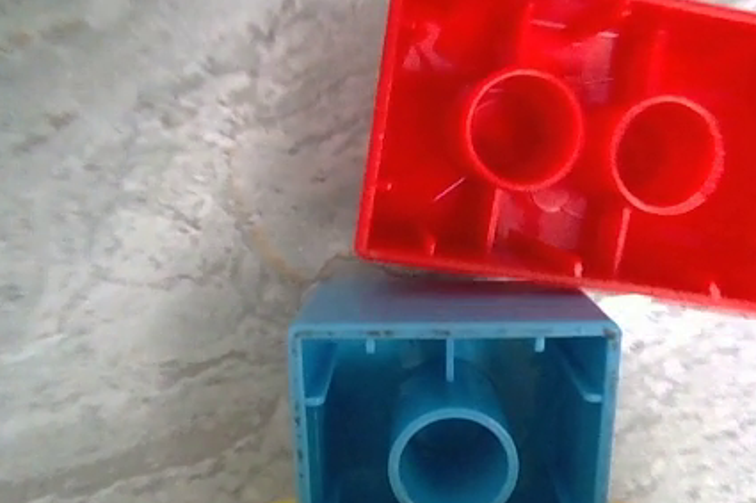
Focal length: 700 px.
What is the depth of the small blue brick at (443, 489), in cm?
7.1
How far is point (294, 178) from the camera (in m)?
0.093
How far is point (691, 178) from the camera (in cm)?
7.7
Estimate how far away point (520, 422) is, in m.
0.087
